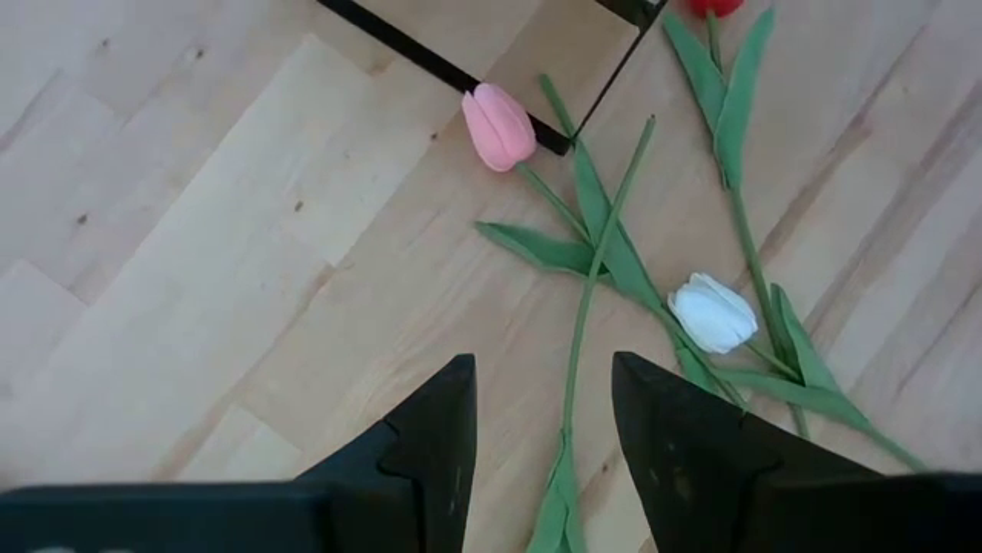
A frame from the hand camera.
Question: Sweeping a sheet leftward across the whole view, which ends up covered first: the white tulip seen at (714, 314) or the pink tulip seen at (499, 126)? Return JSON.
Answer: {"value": "the white tulip"}

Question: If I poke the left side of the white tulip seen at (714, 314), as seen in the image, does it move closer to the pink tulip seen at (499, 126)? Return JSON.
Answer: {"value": "no"}

